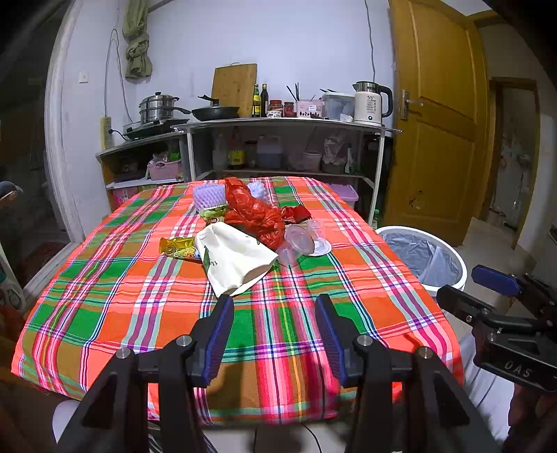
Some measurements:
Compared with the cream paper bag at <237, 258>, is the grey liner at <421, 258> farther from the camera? yep
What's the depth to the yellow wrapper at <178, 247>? 29 cm
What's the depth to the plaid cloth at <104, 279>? 23 cm
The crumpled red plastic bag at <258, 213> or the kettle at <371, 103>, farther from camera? the kettle
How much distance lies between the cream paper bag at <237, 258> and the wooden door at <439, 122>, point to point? 139 cm
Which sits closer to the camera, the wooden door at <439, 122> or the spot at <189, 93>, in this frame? the wooden door at <439, 122>
